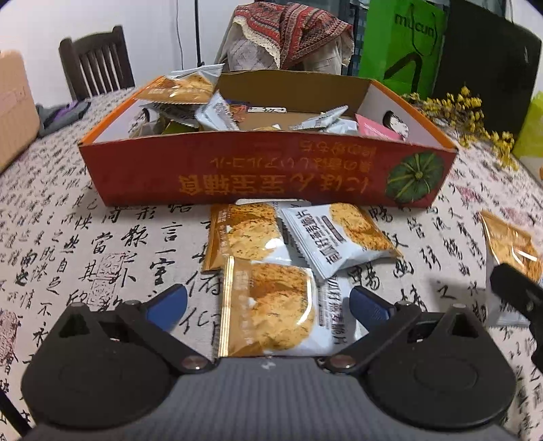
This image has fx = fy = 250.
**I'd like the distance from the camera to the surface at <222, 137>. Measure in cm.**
16.3 cm, roughly.

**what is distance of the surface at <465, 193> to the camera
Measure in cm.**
I'd say 24.6 cm.

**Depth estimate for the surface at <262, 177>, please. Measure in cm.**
That's 19.0 cm.

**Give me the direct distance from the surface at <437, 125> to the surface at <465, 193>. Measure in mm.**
Best guess: 239 mm.

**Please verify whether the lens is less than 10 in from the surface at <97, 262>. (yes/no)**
yes

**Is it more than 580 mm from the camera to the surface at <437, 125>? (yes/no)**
no

